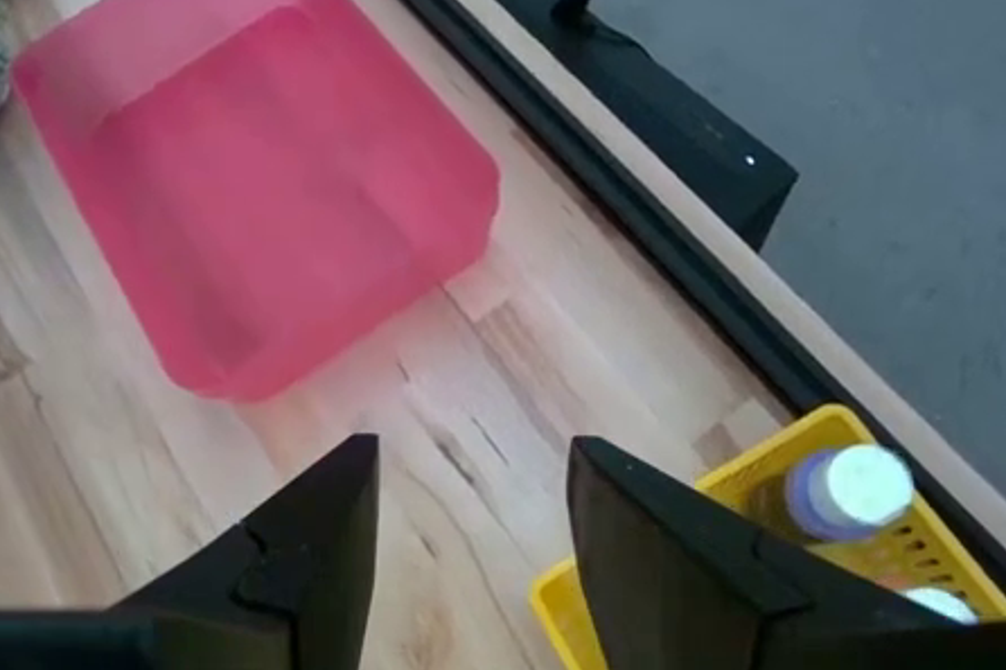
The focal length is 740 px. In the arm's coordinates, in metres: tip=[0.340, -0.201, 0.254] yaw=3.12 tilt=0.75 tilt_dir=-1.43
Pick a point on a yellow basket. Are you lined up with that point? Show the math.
Yellow basket: at (914, 553)
Going straight down, the gripper lands at: (514, 583)
Offset right in the picture ≈ 0.166 m
Offset up in the picture ≈ 0.008 m
Picture right, in the arm's axes = (cos(yaw), sin(yaw)) = (cos(3.12), sin(3.12)) = (-1.000, 0.022)
Picture up, in the arm's axes = (-sin(yaw), cos(yaw)) = (-0.022, -1.000)
Move = offset right · picture right + offset up · picture up = 0.166 · (-1.000, 0.022) + 0.008 · (-0.022, -1.000) = (-0.166, -0.004) m
Target = tip + move = (0.340, -0.201) + (-0.166, -0.004) = (0.174, -0.205) m
Length of the move = √((-0.166)² + (-0.004)²) = 0.166 m
Lined up (within 0.02 m)? 0.166 ≥ 0.02, so no
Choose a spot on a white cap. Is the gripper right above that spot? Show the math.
White cap: at (860, 486)
Going straight down, the gripper lands at: (514, 583)
Offset right in the picture ≈ 0.121 m
Offset up in the picture ≈ 0.024 m
Picture right, in the arm's axes = (cos(yaw), sin(yaw)) = (cos(3.12), sin(3.12)) = (-1.000, 0.022)
Picture up, in the arm's axes = (-sin(yaw), cos(yaw)) = (-0.022, -1.000)
Move = offset right · picture right + offset up · picture up = 0.121 · (-1.000, 0.022) + 0.024 · (-0.022, -1.000) = (-0.122, -0.021) m
Target = tip + move = (0.340, -0.201) + (-0.122, -0.021) = (0.218, -0.222) m
Length of the move = √((-0.122)² + (-0.021)²) = 0.124 m
Lined up (within 0.02 m)? 0.124 ≥ 0.02, so no
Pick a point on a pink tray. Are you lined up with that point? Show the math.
Pink tray: at (283, 179)
Going straight down, the gripper lands at: (514, 583)
Offset right in the picture ≈ -0.128 m
Offset up in the picture ≈ 0.237 m
Picture right, in the arm's axes = (cos(yaw), sin(yaw)) = (cos(3.12), sin(3.12)) = (-1.000, 0.022)
Picture up, in the arm's axes = (-sin(yaw), cos(yaw)) = (-0.022, -1.000)
Move = offset right · picture right + offset up · picture up = -0.128 · (-1.000, 0.022) + 0.237 · (-0.022, -1.000) = (0.123, -0.240) m
Target = tip + move = (0.340, -0.201) + (0.123, -0.240) = (0.463, -0.441) m
Length of the move = √(0.123² + (-0.240)²) = 0.270 m
Lined up (within 0.02 m)? 0.270 ≥ 0.02, so no
